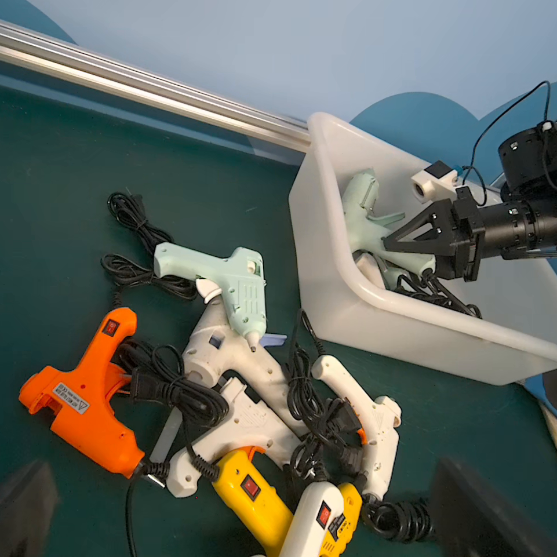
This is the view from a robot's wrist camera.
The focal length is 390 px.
<question>The small mint gun at 232,278 closer than 34 centimetres to the fingertips?</question>
<answer>yep</answer>
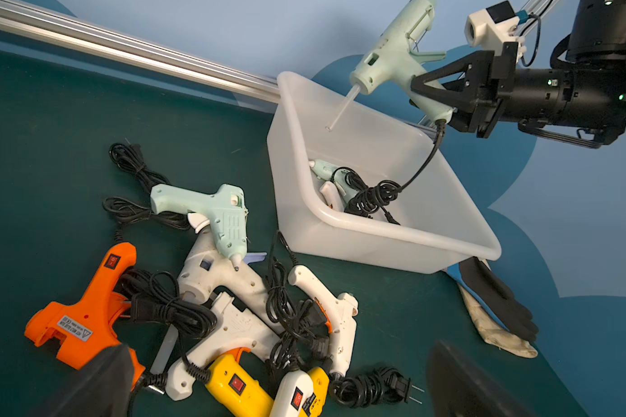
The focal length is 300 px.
<question>The large pale mint glue gun at 218,209 closer than 20 centimetres to the fingertips?</question>
<answer>nope</answer>
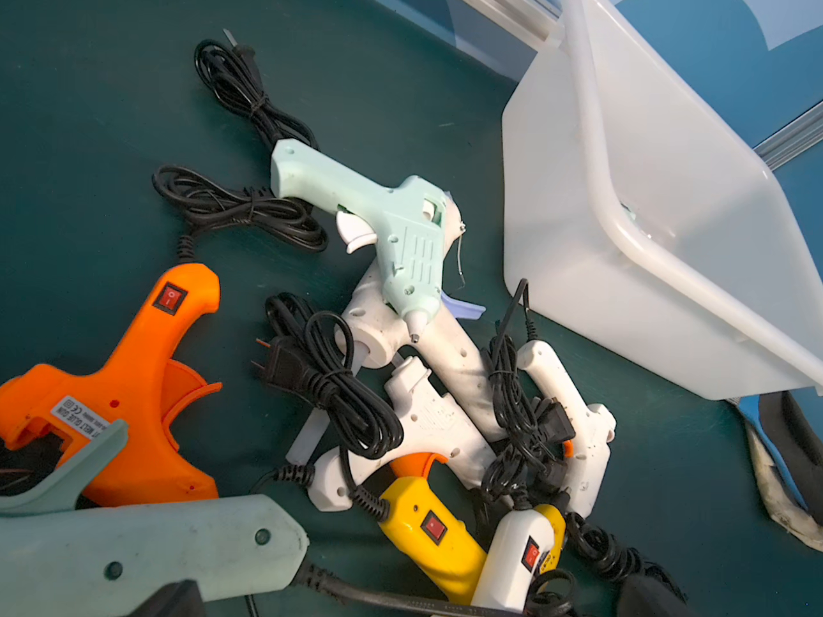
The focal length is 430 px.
<question>The orange gun at 145,386 closer than 24 centimetres to the fingertips?</question>
<answer>yep</answer>
